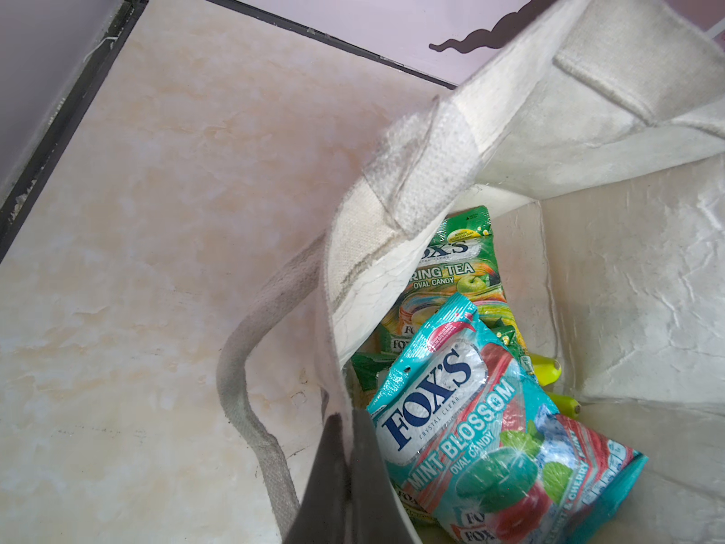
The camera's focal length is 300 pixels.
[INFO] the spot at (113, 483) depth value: 24 cm
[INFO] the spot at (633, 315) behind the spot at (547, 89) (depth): 10 cm
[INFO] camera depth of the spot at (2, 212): 31 cm
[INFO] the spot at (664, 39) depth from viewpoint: 11 cm
